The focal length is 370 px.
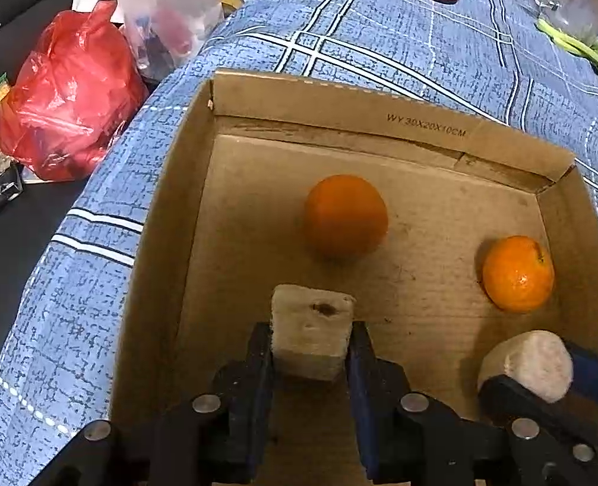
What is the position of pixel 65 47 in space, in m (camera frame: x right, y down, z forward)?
(-0.324, -0.265, 0.373)

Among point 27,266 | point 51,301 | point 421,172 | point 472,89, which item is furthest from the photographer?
point 27,266

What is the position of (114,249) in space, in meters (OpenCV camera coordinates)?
(-0.076, 0.003, 0.137)

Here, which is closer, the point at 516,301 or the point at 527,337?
the point at 527,337

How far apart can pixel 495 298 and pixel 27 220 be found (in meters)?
0.632

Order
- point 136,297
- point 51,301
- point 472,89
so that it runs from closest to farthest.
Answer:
point 136,297
point 51,301
point 472,89

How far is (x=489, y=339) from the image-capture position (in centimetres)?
14.5

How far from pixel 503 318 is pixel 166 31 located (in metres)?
0.611

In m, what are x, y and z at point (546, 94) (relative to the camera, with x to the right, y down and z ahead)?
(0.193, -0.116, 0.221)

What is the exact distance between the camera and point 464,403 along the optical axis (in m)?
0.131

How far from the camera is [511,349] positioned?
0.385ft

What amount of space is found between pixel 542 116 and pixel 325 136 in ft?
0.629

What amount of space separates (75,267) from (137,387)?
0.068m

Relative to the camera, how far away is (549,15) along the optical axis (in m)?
0.307

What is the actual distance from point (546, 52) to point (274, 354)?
40.9 centimetres

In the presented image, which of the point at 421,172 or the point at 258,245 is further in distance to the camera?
the point at 421,172

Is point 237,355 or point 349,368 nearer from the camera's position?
point 349,368

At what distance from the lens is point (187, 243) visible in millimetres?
140

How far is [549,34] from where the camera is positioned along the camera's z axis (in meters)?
0.306

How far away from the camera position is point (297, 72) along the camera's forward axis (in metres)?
0.199

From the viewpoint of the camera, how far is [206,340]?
0.424ft

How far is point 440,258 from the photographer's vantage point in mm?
159

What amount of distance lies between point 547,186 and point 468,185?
0.194 ft
